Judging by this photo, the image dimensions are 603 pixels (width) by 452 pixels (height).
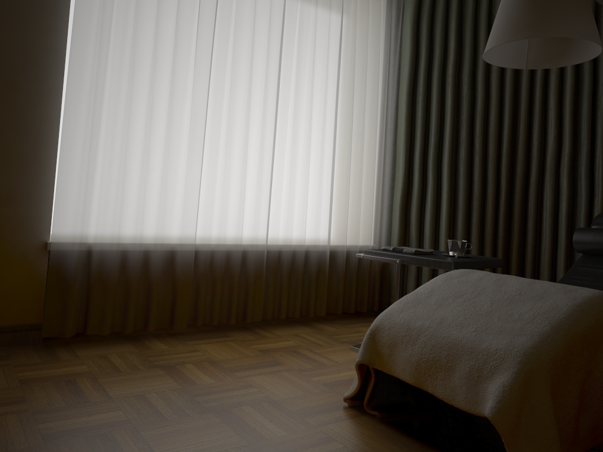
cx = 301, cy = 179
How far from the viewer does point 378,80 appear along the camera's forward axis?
354 centimetres

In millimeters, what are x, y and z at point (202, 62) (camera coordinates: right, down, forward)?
(-534, -634, 2814)

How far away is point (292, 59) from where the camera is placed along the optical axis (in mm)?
3167

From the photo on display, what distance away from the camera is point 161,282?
2693 millimetres

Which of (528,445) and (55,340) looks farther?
(55,340)

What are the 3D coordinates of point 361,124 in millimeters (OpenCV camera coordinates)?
(403, -366, 3474)

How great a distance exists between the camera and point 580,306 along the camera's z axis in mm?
1569

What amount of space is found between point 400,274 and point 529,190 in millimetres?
1488

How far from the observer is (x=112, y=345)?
2482 mm

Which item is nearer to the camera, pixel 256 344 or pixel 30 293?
pixel 30 293

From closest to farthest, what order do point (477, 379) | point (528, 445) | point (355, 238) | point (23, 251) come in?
point (528, 445)
point (477, 379)
point (23, 251)
point (355, 238)

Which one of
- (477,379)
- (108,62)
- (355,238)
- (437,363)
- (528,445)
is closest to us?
(528,445)

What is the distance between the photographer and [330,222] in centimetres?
330

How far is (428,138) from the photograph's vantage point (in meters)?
3.56

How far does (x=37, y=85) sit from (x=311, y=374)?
72.0 inches

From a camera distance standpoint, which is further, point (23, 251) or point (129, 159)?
point (129, 159)

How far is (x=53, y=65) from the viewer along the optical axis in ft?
8.15

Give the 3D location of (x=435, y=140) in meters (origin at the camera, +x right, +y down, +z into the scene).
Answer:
(0.90, -0.26, 3.51)

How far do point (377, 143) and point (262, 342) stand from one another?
160 centimetres

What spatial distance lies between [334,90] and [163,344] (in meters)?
1.83

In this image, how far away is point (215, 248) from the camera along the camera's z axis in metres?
2.88

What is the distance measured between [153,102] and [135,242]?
0.72 metres

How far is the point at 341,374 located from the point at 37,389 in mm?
1204
